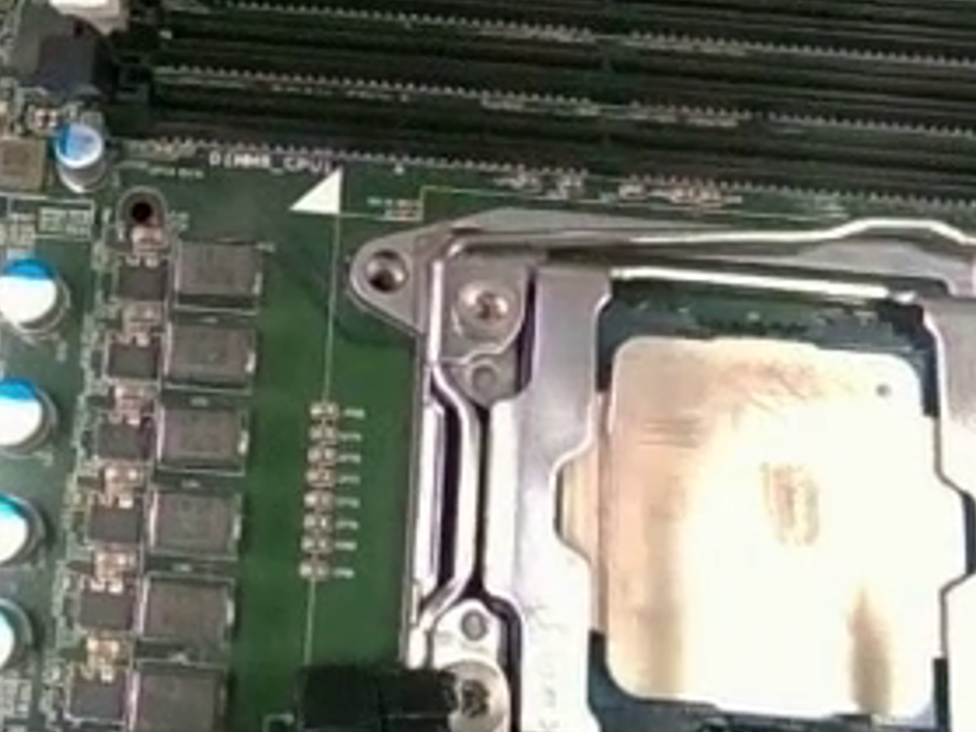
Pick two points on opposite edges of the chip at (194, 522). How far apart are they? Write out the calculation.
Physical size: about 1.1 cm
Opposite edges: (147, 520), (238, 525)
Size in pixels = sqrt((238 - 147)^2 + (525 - 520)^2) = 91 px
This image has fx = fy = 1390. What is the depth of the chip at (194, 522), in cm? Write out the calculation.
Distance from the camera = focal length * physical size / size in pixels = 1390 * 1.1 / 91 = 16.8 cm
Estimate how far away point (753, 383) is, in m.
0.168
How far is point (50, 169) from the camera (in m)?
0.182
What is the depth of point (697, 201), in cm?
18.2
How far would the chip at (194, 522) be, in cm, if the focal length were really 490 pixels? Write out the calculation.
Distance from the camera = focal length * physical size / size in pixels = 490 * 1.1 / 91 = 5.9 cm
